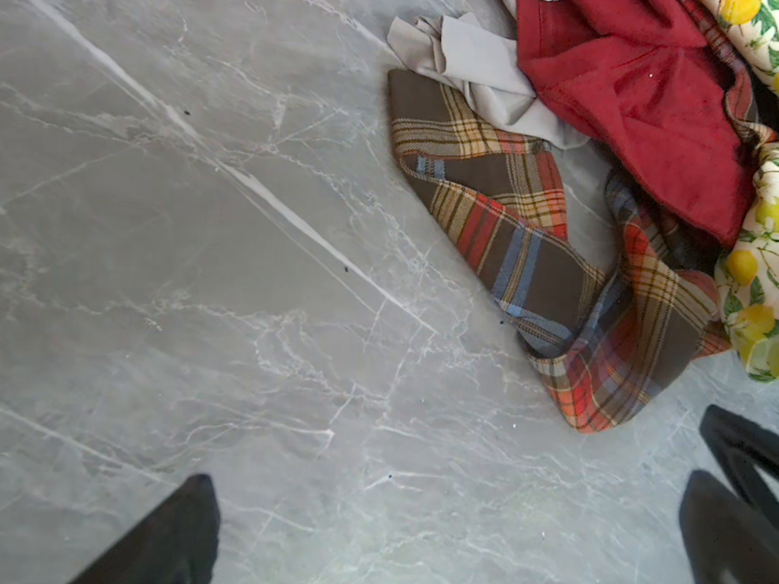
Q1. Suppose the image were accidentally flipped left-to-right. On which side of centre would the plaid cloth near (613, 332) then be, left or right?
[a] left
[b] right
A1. [a] left

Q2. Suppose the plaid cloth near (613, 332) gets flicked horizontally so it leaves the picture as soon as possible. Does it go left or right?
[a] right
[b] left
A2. [a] right

